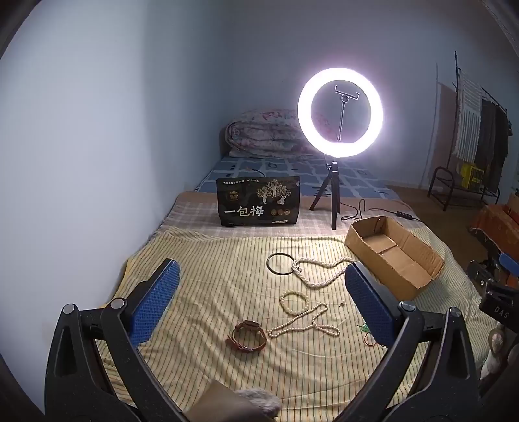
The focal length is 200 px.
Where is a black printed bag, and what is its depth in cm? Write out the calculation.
Position in the image: (259, 201)
Opposite edges: (217, 202), (299, 199)
Span in the image = √((299 − 217)² + (202 − 199)²) = 82 px
Real span ≈ 23.8 cm
Depth = focal length × real span ÷ span in the image = 200 × 23.8 ÷ 82 = 58.0 cm
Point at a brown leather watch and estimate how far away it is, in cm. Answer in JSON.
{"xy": [247, 335], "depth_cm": 29.4}
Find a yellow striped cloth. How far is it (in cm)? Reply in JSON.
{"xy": [210, 279], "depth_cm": 40.2}
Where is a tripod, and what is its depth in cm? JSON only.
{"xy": [334, 186], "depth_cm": 58.3}
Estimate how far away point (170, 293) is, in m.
0.09
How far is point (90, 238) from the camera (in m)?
0.29
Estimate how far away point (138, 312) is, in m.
0.06
